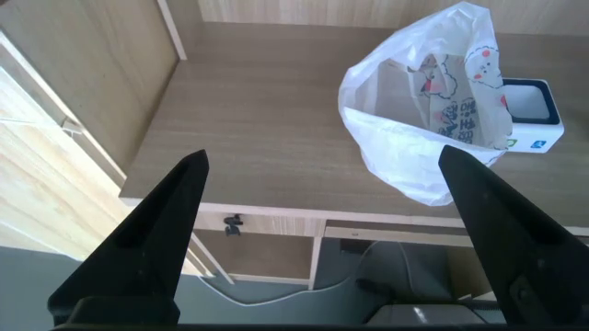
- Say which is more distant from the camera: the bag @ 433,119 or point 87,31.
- The bag @ 433,119.
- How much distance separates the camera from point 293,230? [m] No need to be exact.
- Roughly 0.56 meters.
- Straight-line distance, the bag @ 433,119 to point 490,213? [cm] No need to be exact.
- Roughly 49 centimeters.
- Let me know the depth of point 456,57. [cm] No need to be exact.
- Roughly 56 centimeters.
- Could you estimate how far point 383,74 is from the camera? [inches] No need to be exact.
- Roughly 22 inches.
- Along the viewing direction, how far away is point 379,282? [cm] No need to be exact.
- Roughly 107 centimeters.
